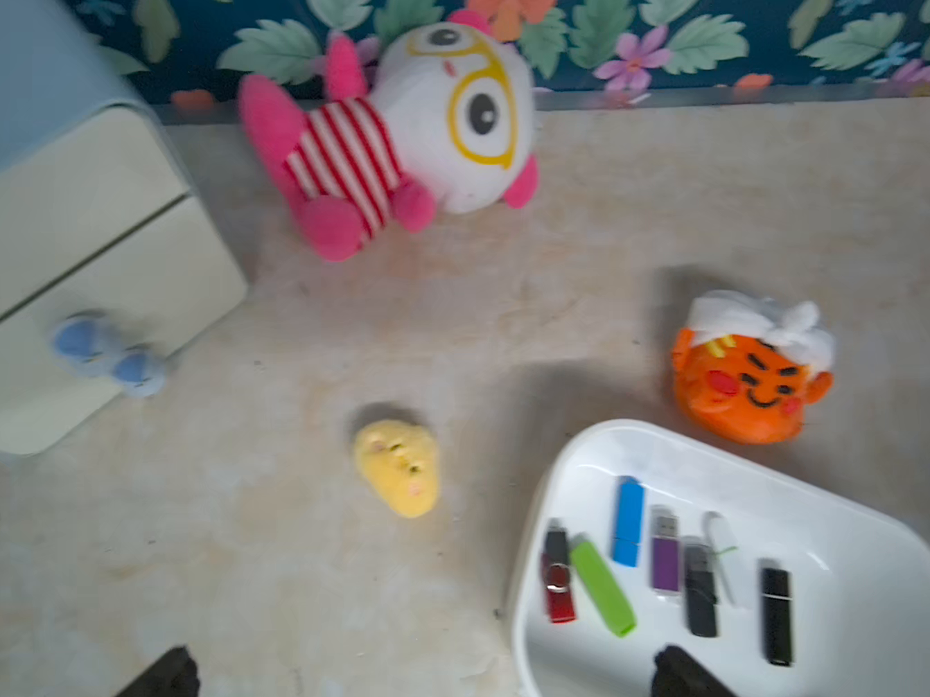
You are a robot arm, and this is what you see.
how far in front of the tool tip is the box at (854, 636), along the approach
134 millimeters

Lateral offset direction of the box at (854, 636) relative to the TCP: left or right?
Right

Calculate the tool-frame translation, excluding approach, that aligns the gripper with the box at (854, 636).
257 millimeters right, 163 millimeters down

